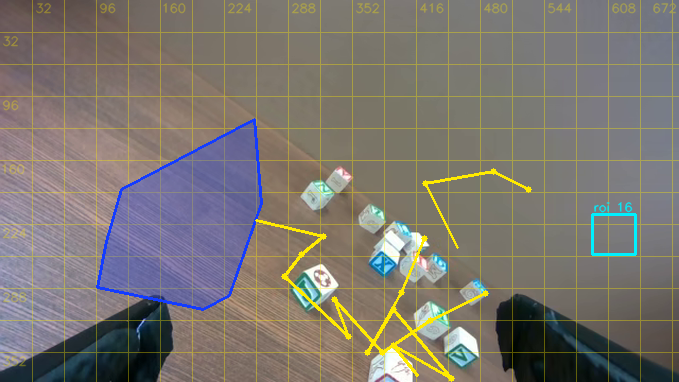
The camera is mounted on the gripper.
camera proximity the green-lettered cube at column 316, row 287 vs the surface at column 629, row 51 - the green-lettered cube at column 316, row 287
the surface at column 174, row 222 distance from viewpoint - 12.5 inches
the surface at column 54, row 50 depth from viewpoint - 15.7 inches
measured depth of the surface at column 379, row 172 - 24.8 inches
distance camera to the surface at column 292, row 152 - 23.3 inches
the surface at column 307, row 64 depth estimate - 22.2 inches
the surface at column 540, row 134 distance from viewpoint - 21.8 inches
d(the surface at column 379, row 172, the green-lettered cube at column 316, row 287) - 13.3 inches
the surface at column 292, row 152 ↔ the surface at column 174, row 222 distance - 11.7 inches
